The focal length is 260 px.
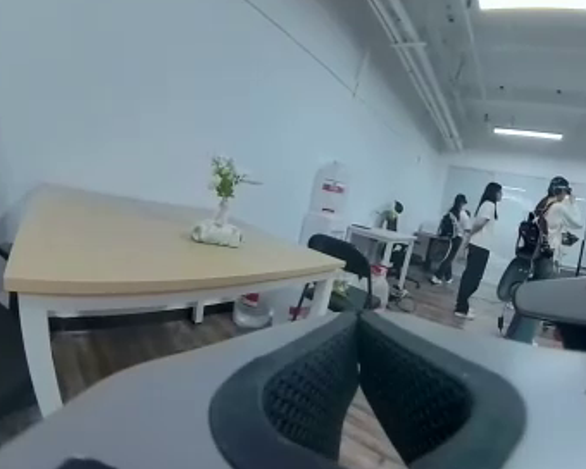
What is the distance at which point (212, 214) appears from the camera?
1.49 m

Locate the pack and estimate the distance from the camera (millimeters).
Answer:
(216, 237), 882 millimeters

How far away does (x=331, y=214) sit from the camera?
86.10 inches

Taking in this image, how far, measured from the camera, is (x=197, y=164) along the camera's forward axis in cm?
150.8

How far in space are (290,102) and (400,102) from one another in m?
2.03

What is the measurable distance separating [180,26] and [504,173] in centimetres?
532.6

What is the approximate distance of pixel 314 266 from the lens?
90.4 cm

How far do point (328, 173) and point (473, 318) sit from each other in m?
2.21

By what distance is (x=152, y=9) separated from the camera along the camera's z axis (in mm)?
1013

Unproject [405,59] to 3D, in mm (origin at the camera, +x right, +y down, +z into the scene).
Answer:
(1138, -1868, 2188)

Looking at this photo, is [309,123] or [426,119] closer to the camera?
[309,123]

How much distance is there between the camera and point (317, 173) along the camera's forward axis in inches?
88.43

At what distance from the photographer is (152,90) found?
1.20 meters

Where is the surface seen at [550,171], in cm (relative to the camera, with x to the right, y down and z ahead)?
(465.0, -100.2, 317.7)

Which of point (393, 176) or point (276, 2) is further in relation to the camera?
point (393, 176)

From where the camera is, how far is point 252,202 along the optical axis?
6.135ft

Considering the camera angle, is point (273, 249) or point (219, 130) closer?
point (273, 249)

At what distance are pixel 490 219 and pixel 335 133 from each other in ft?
6.11
